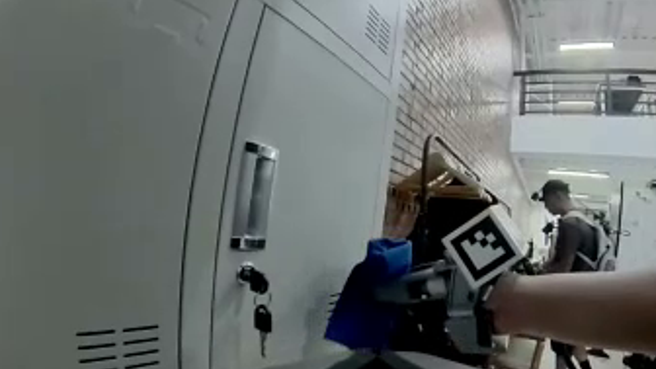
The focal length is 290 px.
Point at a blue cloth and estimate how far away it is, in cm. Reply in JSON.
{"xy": [362, 325], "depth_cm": 36.5}
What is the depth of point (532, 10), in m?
4.003
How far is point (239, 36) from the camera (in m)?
0.242
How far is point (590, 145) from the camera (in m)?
3.970
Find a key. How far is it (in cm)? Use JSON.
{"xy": [262, 317], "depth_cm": 28.7}
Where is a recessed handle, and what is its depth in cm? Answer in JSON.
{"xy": [258, 161], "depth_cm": 28.0}
